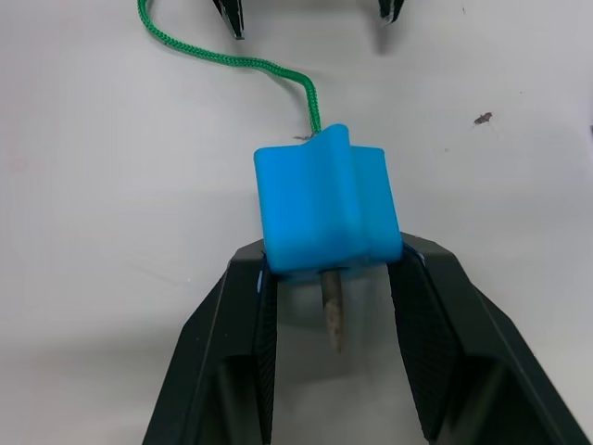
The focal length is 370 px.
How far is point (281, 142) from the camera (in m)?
0.11
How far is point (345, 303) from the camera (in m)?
0.10
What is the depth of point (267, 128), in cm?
11.5
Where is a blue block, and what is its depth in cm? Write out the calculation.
Position in the image: (326, 199)
Endpoints: (316, 136), (337, 267)
Apparent size = sqrt((337 - 316)^2 + (267 - 136)^2) = 133 px
True size ≈ 2.9 cm
Depth = focal length * true size / apparent size = 370 * 2.9 / 133 = 8.1 cm
